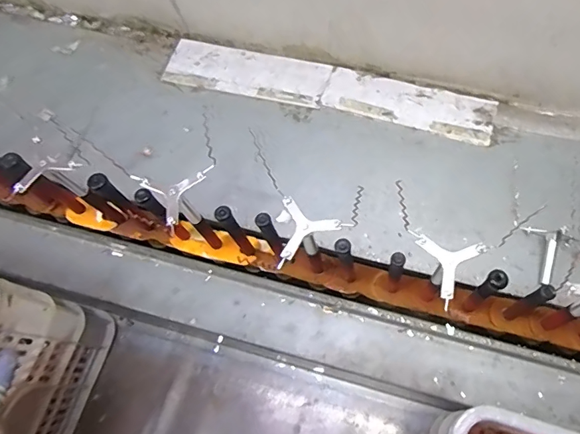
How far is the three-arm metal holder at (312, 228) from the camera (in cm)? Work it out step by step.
Endpoints: (276, 268), (352, 224)
Real size ~ 9.7 cm
Size in pixels = sqrt((352 - 276)**2 + (268 - 224)**2) = 88 px
Focal length ~ 440 px
Distance from the camera = focal length * real size / size in pixels = 440 * 9.7 / 88 = 48.5 cm
